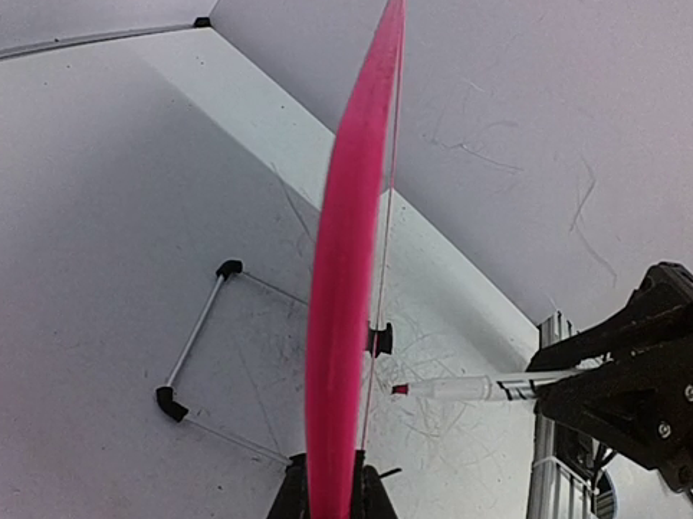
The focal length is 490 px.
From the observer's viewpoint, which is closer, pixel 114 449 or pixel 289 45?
pixel 114 449

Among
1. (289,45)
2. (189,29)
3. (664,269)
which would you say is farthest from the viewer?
(289,45)

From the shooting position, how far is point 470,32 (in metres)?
0.60

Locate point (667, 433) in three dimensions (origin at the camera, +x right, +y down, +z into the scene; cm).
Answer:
(13.3, 7.4, 16.6)

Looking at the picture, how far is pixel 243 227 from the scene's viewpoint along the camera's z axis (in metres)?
0.45

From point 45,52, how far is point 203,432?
16.41 inches

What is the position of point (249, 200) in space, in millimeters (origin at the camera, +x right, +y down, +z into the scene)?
(-98, -59, 486)

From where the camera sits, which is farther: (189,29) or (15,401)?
(189,29)

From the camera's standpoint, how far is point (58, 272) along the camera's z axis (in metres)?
0.30

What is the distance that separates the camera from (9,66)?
0.37 metres

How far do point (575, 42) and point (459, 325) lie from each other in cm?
40.7

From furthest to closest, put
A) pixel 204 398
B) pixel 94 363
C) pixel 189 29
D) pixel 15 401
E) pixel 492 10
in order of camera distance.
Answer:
pixel 189 29 > pixel 492 10 > pixel 204 398 > pixel 94 363 > pixel 15 401

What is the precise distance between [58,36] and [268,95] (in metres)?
0.30

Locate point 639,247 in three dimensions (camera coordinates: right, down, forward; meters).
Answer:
(0.442, -0.013, 0.651)

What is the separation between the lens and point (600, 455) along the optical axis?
21.70 inches

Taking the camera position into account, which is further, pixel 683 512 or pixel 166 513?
pixel 683 512

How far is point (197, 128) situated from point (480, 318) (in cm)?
42.6

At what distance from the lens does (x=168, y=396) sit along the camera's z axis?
302 millimetres

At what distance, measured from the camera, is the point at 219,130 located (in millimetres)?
528

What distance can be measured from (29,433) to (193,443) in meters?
0.11

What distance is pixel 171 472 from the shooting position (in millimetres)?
272

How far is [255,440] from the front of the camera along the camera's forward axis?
325 mm
